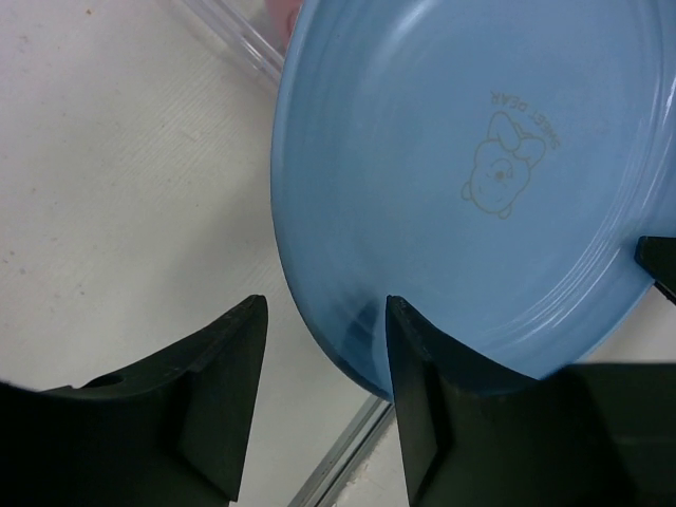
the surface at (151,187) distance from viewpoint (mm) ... 348
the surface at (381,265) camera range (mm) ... 154
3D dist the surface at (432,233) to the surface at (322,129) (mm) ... 62
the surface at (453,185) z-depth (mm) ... 159
